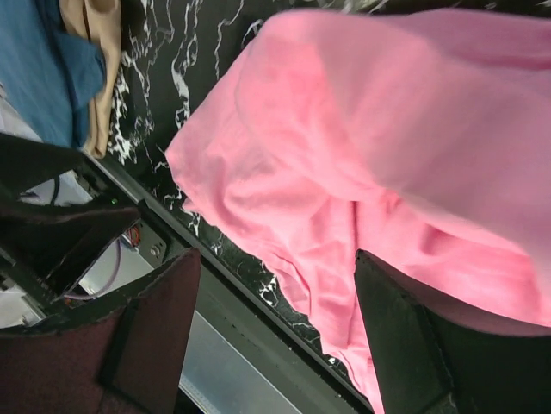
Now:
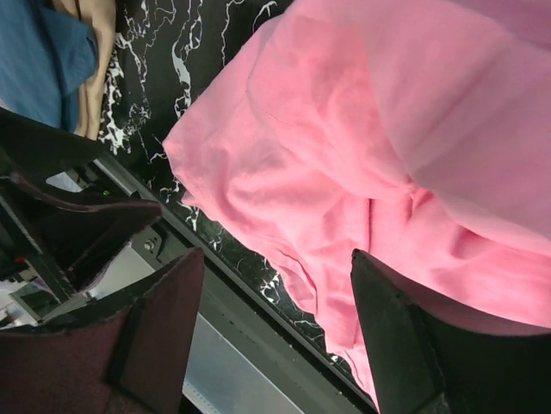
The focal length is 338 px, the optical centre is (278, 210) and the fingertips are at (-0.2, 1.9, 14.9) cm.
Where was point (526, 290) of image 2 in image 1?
[497, 285]
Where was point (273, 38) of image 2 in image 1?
[252, 55]
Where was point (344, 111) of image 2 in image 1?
[322, 119]
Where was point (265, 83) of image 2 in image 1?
[250, 95]
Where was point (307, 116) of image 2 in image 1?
[290, 125]
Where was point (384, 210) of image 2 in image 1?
[367, 212]
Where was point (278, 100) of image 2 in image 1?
[263, 110]
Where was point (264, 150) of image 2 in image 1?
[256, 157]
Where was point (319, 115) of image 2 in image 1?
[300, 123]
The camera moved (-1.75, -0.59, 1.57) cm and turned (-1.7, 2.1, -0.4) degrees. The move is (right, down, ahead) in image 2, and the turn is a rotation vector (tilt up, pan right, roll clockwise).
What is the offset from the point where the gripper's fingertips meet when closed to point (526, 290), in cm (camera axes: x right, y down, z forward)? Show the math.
Match in image 1: (497, 285)
Lens distortion: small
Without the rotation = (497, 285) rotated by (1.7, -2.1, 0.4) degrees = (478, 274)
Disparity in x = 478 - 526 = -48 px
Pixels from centre = 478 - 278 = 200 px
Depth = (focal length * move right - pixels from centre * move ahead) / disparity = (338 * (-1.75) - 200 * 1.57) / (-48) = (-591.5 - 314) / (-48) = -905.5 / (-48) = 18.9 cm
Right of the camera = (x - centre x) * depth / focal length = (526 - 278) * 18.9 / 338 = 13.9 cm
Down from the camera = (y - centre y) * depth / focal length = (290 - 210) * 18.9 / 338 = 4.5 cm
From the fingertips = (right, down, depth) - fingertips = (13.9, 4.5, 18.9) - (-0.2, 1.9, 14.9) = (14.1, 2.6, 4.0) cm
Between the fingers? no
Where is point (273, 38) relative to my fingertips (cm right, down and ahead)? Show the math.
Match in image 1: (252, 55)
Lens distortion: small
Without the rotation = (252, 55) rotated by (1.7, -2.1, 0.4) degrees = (240, 42)
Disparity in x = 240 - 273 = -33 px
Pixels from centre = 240 - 278 = -38 px
Depth = (focal length * move right - pixels from centre * move ahead) / disparity = (338 * (-1.75) - (-38) * 1.57) / (-33) = (-591.5 - (-59.66)) / (-33) = -531.84 / (-33) = 16.1 cm
Right of the camera = (x - centre x) * depth / focal length = (273 - 278) * 16.1 / 338 = -0.2 cm
Down from the camera = (y - centre y) * depth / focal length = (38 - 210) * 16.1 / 338 = -8.2 cm
From the fingertips = (right, down, depth) - fingertips = (-0.2, -8.2, 16.1) - (-0.2, 1.9, 14.9) = (0.0, -10.1, 1.2) cm
Between the fingers? no
